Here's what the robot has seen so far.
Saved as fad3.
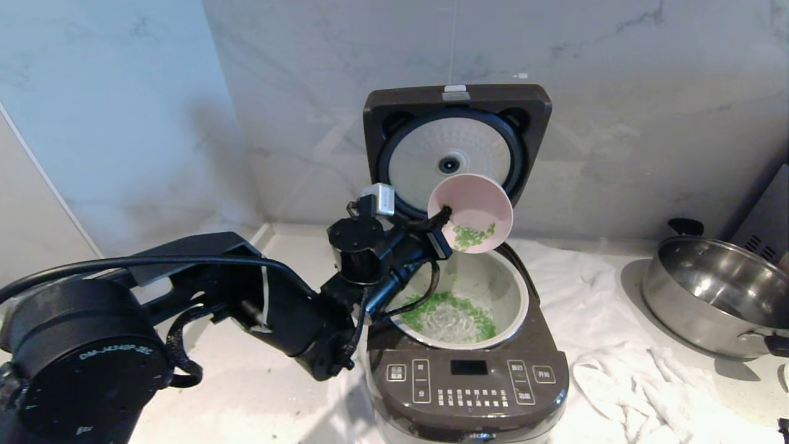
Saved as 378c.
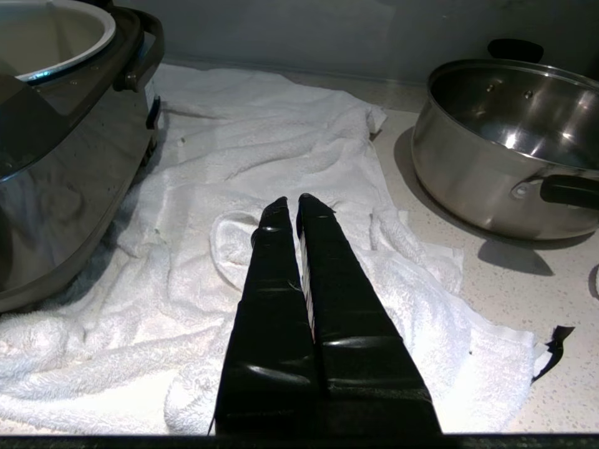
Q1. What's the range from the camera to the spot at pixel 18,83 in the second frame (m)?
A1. 0.228

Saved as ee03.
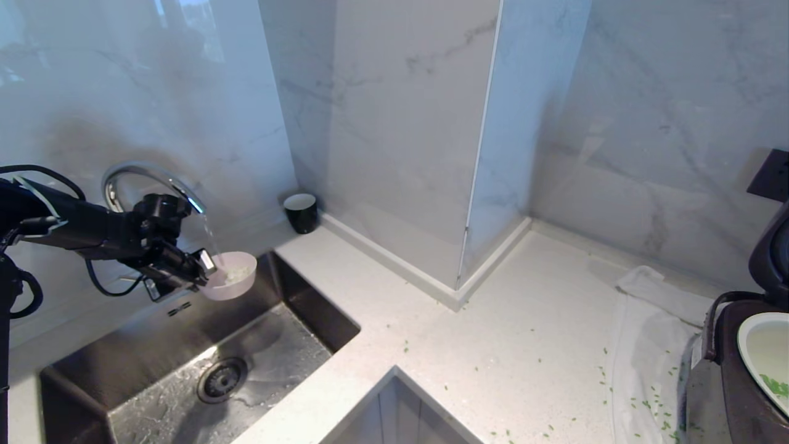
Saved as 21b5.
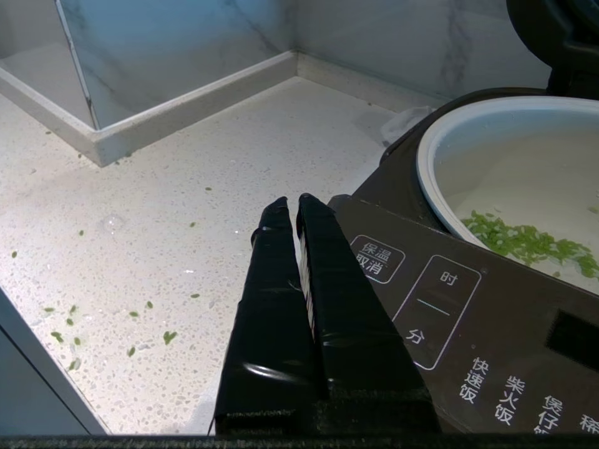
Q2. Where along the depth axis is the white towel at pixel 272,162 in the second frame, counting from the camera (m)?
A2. 0.495

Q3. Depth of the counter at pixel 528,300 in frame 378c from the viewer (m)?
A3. 0.410

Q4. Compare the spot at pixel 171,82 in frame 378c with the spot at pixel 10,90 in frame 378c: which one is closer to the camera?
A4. spot at pixel 10,90 in frame 378c

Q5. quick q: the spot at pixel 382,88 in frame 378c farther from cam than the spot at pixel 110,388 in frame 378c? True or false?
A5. True.

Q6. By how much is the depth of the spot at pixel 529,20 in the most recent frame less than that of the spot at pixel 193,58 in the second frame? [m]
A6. 0.325

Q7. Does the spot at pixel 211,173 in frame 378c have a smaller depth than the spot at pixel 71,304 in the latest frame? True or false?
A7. False.

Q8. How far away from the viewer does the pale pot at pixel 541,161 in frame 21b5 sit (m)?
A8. 0.352

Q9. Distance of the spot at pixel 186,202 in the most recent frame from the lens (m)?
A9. 0.472

